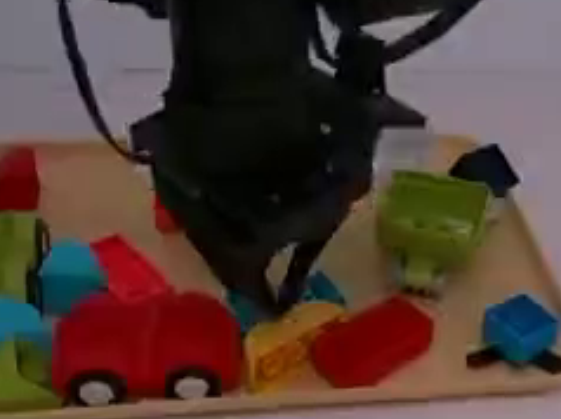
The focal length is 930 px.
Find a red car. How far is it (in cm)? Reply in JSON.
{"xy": [168, 344], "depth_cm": 47.7}
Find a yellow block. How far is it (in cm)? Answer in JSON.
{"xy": [279, 344], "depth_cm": 48.6}
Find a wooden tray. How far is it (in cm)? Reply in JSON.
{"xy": [95, 194], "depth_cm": 62.1}
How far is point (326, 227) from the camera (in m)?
0.432
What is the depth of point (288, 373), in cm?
50.1
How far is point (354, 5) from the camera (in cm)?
36.8
